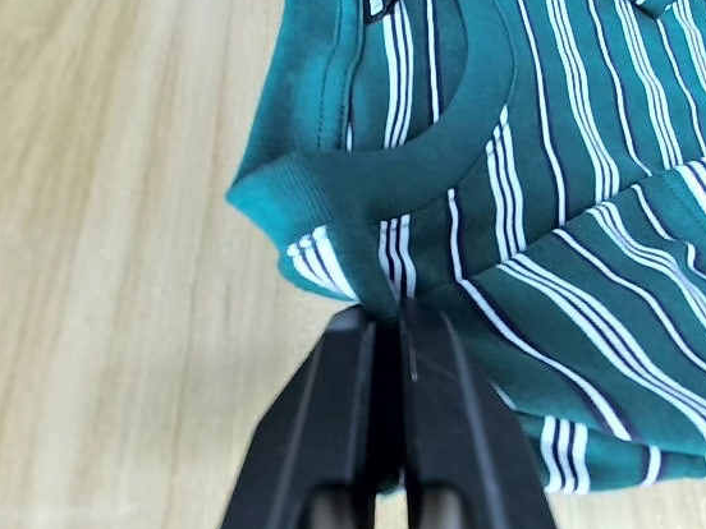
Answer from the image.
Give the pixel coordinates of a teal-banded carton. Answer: I can't tell, because I don't see any teal-banded carton.
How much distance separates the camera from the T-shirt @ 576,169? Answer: 5.5 inches
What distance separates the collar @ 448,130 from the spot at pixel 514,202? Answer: 1.3 inches
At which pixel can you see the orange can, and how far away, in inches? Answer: I can't answer that: there isn't an orange can in the photo.
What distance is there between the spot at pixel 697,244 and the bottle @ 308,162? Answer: I don't see the bottle anywhere in the frame.
